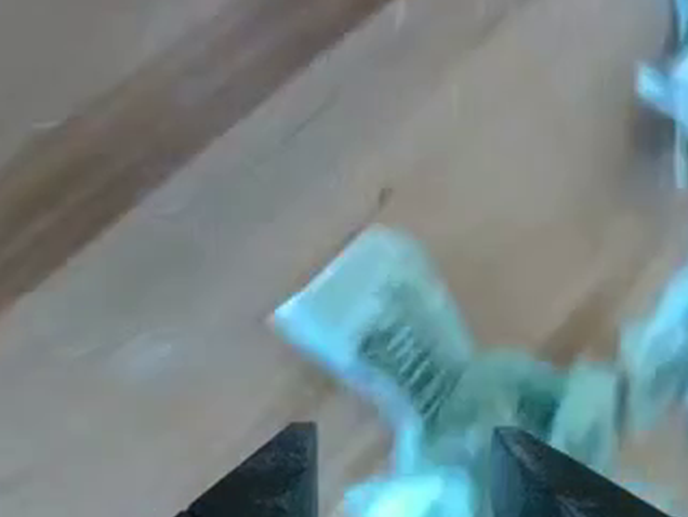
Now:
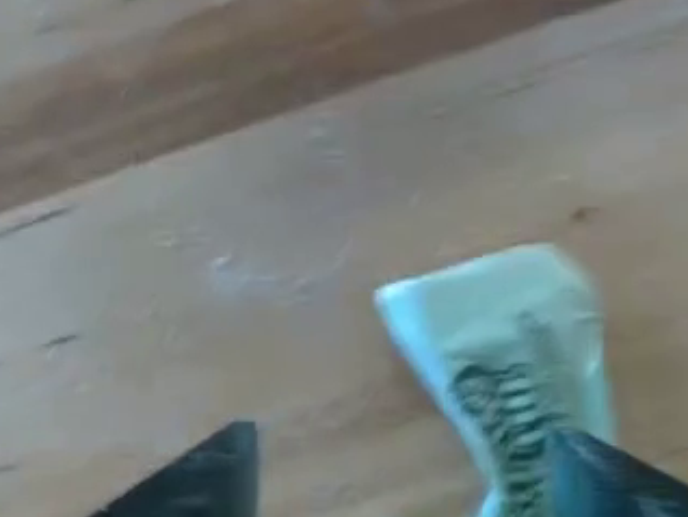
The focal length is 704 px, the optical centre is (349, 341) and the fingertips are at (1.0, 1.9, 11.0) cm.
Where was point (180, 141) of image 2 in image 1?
[52, 264]
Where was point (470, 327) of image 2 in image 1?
[354, 310]
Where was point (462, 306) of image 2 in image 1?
[343, 297]
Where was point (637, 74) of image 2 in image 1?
[386, 78]
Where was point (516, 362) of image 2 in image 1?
[391, 322]
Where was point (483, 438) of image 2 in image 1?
[394, 385]
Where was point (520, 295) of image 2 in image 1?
[377, 270]
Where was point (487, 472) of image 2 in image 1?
[397, 413]
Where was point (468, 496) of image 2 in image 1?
[385, 440]
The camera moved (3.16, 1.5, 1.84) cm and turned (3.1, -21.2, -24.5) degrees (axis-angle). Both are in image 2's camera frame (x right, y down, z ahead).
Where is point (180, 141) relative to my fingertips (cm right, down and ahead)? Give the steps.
Match in image 1: (52, 264)
Lens distortion: small
Without the rotation = (52, 264) rotated by (-3.1, 21.2, 24.5) degrees = (367, 251)
Shift in x = 367 - 180 = 187 px
Pixels from centre = 367 - 349 = 18 px
Depth = (focal length × move right - pixels from centre × move ahead) / shift = (704 × 3.16 - 18 × 1.84) / 187 = (2224.64 - 33.12) / 187 = 2191.52 / 187 = 11.7 cm
Right of the camera = (x - centre x) × depth / focal length = (180 - 349) × 11.7 / 704 = -2.8 cm
Down from the camera = (y - centre y) × depth / focal length = (141 - 341) × 11.7 / 704 = -3.3 cm
Offset = (right, down, depth) - fingertips = (-2.8, -3.3, 11.7) - (1.0, 1.9, 11.0) = (-3.8, -5.2, 0.7) cm
Between the fingers? no
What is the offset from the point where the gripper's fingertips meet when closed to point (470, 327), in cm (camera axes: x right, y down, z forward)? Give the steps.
Match in image 1: (354, 310)
Lens distortion: small
Without the rotation = (354, 310) rotated by (-3.1, 21.2, 24.5) degrees = (625, 410)
Shift in x = 625 - 470 = 155 px
Pixels from centre = 625 - 349 = 276 px
Depth = (focal length × move right - pixels from centre × move ahead) / shift = (704 × 3.16 - 276 × 1.84) / 155 = (2224.64 - 507.84) / 155 = 1716.8 / 155 = 11.1 cm
Right of the camera = (x - centre x) × depth / focal length = (470 - 349) × 11.1 / 704 = 1.9 cm
Down from the camera = (y - centre y) × depth / focal length = (327 - 341) × 11.1 / 704 = -0.2 cm
Offset = (right, down, depth) - fingertips = (1.9, -0.2, 11.1) - (1.0, 1.9, 11.0) = (0.9, -2.1, 0.1) cm
Between the fingers? no
